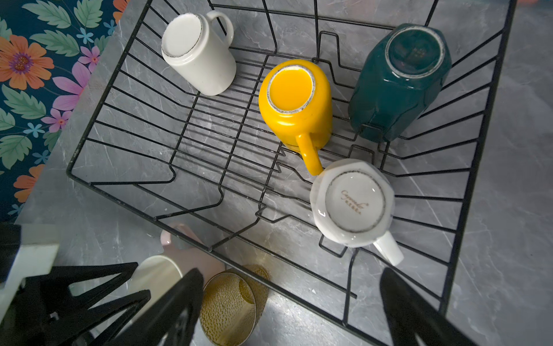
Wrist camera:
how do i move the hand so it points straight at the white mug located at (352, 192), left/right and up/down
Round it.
2 inches right, then 0 inches up

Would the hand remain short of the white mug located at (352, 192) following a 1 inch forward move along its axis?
yep

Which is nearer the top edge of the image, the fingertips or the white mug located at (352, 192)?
the white mug located at (352, 192)

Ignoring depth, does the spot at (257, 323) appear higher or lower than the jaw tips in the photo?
lower

